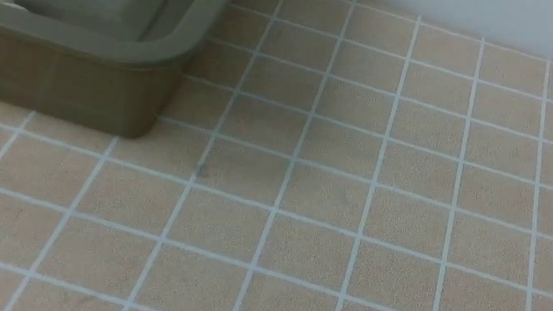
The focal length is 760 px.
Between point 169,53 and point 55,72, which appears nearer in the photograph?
point 169,53

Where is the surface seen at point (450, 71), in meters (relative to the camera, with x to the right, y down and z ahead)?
(0.118, -0.057, 0.507)

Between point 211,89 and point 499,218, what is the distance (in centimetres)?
18.6

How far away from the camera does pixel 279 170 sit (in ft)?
1.404

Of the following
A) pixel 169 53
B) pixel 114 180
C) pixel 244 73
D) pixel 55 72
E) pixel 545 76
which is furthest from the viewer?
pixel 545 76

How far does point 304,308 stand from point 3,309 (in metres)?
0.138

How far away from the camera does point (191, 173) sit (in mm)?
418

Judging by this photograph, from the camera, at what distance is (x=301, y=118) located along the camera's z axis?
458mm

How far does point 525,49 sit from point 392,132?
0.476ft

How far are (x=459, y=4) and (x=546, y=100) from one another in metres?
0.093

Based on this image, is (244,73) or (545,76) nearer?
(244,73)

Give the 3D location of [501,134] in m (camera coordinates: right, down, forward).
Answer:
(0.143, -0.014, 0.473)

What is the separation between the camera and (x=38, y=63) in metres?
0.381

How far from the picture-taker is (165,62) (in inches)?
13.59

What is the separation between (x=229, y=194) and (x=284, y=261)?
0.050 metres

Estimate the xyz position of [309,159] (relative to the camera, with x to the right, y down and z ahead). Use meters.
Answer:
(0.019, 0.002, 0.436)

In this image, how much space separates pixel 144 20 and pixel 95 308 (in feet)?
0.684

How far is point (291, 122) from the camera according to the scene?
0.454 metres

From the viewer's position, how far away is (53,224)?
1.265 ft

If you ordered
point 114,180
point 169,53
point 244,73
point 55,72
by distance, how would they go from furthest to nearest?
1. point 244,73
2. point 114,180
3. point 55,72
4. point 169,53

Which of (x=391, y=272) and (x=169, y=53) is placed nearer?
(x=169, y=53)

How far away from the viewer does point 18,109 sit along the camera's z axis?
1.416 ft

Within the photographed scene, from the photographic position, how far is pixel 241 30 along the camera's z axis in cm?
50.4
